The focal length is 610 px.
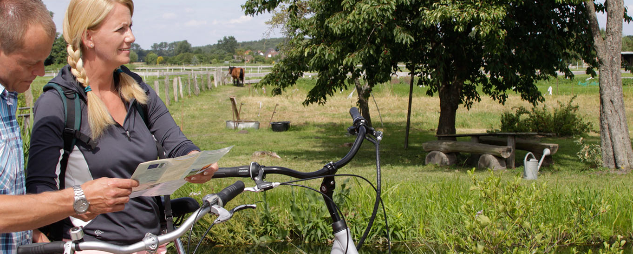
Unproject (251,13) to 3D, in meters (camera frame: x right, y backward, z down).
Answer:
(-1.18, -11.20, -2.08)

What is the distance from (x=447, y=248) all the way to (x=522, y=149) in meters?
6.18

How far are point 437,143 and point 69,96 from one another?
9438 millimetres

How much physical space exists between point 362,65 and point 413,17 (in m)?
1.20

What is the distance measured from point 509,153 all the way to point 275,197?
16.8ft

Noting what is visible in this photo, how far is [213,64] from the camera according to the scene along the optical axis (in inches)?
3108

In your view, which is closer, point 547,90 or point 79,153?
point 79,153

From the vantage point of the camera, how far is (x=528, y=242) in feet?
11.0

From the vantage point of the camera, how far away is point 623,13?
10356mm

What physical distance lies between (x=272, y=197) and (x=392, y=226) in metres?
1.35

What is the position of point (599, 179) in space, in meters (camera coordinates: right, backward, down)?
(4.32, -9.19, 0.80)

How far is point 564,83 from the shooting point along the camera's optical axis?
1457 inches

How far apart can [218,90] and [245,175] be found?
114 ft

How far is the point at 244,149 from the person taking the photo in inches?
510

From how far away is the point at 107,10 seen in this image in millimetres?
2220

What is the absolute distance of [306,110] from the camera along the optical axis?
23.3 meters

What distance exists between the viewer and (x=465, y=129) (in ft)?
55.6

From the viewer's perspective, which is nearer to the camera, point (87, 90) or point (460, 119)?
point (87, 90)

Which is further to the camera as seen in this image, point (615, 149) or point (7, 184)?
point (615, 149)

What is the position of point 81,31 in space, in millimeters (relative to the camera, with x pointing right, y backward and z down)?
(-853, -2238, -346)

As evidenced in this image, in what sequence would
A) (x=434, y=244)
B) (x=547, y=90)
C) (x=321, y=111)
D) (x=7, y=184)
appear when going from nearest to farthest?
(x=7, y=184)
(x=434, y=244)
(x=321, y=111)
(x=547, y=90)

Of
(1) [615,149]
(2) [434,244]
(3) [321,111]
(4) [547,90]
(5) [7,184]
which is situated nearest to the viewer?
(5) [7,184]

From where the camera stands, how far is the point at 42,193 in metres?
1.70
